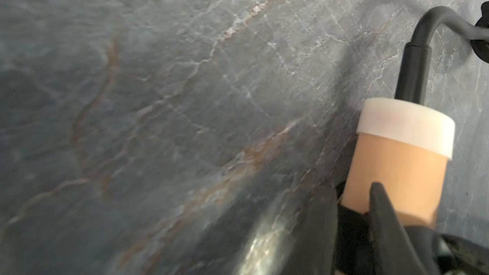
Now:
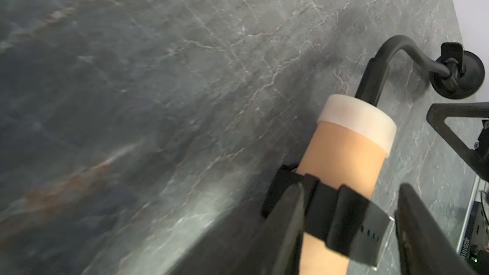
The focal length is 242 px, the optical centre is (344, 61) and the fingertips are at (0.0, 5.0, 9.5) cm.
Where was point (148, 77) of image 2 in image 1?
[306, 63]
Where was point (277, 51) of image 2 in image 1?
[383, 48]
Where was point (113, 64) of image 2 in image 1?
[286, 50]
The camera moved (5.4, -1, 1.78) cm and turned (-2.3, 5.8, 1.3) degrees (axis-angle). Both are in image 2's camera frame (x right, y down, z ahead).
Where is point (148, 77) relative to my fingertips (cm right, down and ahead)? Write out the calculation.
In image 1: (306, 63)
Lens distortion: small
Without the rotation = (306, 63) rotated by (2.3, -5.8, -1.3) degrees = (280, 54)
Shift in x = 280 - 148 = 132 px
Pixels from centre = 280 - 344 = -64 px
Depth = (focal length × move right - pixels from centre × move ahead) / shift = (242 × 5.4 - (-64) × 1.78) / 132 = (1306.8 - (-113.92)) / 132 = 1420.72 / 132 = 10.8 cm
Right of the camera = (x - centre x) × depth / focal length = (148 - 344) × 10.8 / 242 = -8.7 cm
Down from the camera = (y - centre y) × depth / focal length = (77 - 61) × 10.8 / 242 = 0.7 cm
Offset = (right, down, depth) - fingertips = (-8.7, 0.7, 10.8) - (0.0, 5.0, 9.5) = (-8.7, -4.3, 1.3) cm
Between the fingers? no
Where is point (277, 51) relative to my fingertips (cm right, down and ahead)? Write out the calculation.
In image 1: (383, 48)
Lens distortion: small
Without the rotation = (383, 48) rotated by (2.3, -5.8, -1.3) degrees = (358, 38)
Shift in x = 358 - 277 = 81 px
Pixels from centre = 358 - 344 = 14 px
Depth = (focal length × move right - pixels from centre × move ahead) / shift = (242 × 5.4 - 14 × 1.78) / 81 = (1306.8 - 24.92) / 81 = 1281.88 / 81 = 15.8 cm
Right of the camera = (x - centre x) × depth / focal length = (277 - 344) × 15.8 / 242 = -4.4 cm
Down from the camera = (y - centre y) × depth / focal length = (51 - 61) × 15.8 / 242 = -0.7 cm
Offset = (right, down, depth) - fingertips = (-4.4, -0.7, 15.8) - (0.0, 5.0, 9.5) = (-4.4, -5.7, 6.3) cm
Between the fingers? no
